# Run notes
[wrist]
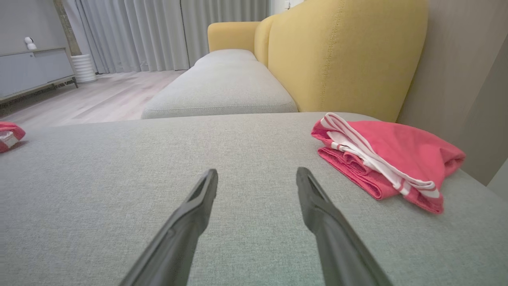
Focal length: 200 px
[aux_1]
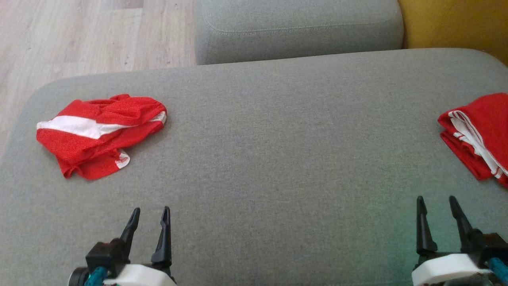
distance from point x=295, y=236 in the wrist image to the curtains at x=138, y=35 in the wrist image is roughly 419.0 cm
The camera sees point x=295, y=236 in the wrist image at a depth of 19.2 cm.
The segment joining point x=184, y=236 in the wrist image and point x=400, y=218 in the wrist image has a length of 23.4 cm.
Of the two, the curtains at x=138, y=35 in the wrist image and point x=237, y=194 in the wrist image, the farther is the curtains at x=138, y=35 in the wrist image.
